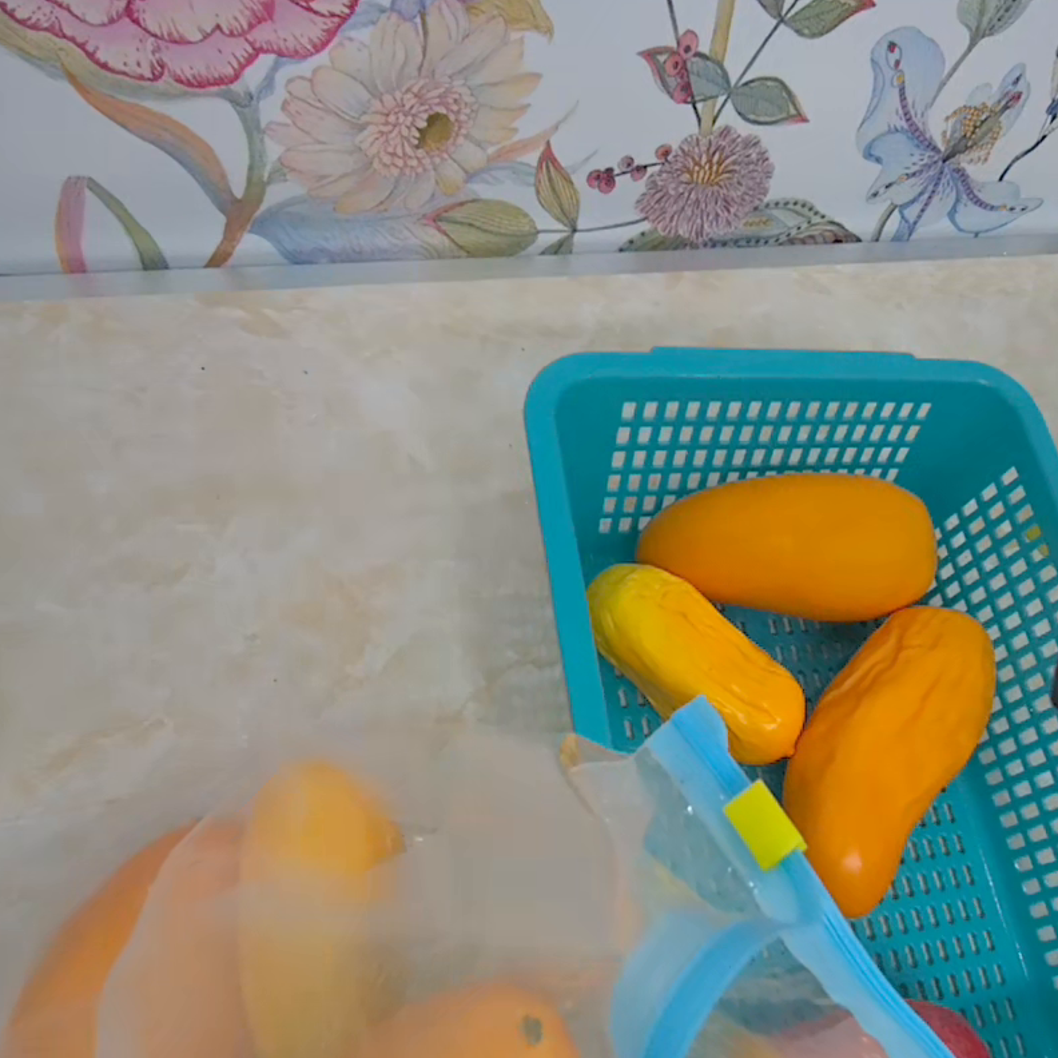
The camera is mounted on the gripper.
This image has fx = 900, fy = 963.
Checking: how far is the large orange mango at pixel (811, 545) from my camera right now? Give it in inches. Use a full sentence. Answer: The depth at the large orange mango at pixel (811, 545) is 16.6 inches.
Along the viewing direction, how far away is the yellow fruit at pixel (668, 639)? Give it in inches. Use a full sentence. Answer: The range from the camera to the yellow fruit at pixel (668, 639) is 15.6 inches.
